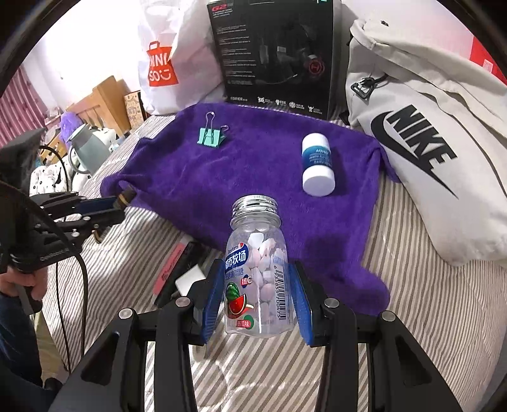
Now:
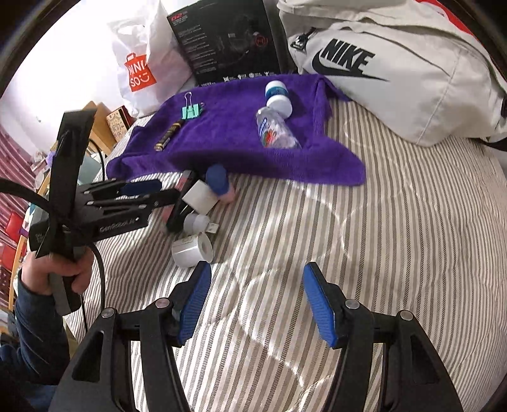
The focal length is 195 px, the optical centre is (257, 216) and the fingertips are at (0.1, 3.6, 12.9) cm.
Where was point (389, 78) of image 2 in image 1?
[459, 195]
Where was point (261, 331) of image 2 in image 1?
out of view
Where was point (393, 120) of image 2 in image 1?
[440, 237]
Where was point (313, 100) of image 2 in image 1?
[362, 176]
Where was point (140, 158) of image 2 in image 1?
[140, 186]
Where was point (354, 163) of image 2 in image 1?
[381, 292]
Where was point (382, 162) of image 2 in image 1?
[409, 285]
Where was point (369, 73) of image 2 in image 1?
[440, 176]
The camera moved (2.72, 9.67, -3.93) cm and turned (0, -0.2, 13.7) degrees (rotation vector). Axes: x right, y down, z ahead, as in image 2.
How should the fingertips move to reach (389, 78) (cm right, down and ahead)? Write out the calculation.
Same point in image 1: (459, 195)
Lens distortion: too large to triangulate
Estimated depth ≈ 14.7 cm
Right of the camera ≈ 15.7 cm
Down from the camera ≈ -16.3 cm
From the fingertips = (right, down, depth) − fingertips = (15.7, -16.3, 14.7) − (0.1, 3.6, 12.9) = (15.6, -19.9, 1.8) cm
Between the fingers? no
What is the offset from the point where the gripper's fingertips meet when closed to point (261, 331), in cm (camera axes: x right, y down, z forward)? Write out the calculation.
Same point in image 1: out of view, so can't triangulate
Estimated depth ≈ 14.0 cm
Right of the camera ≈ 0.3 cm
Down from the camera ≈ 9.4 cm
From the fingertips = (right, down, depth) − fingertips = (0.3, 9.4, 14.0) − (0.1, 3.6, 12.9) = (0.2, 5.8, 1.1) cm
Between the fingers? no
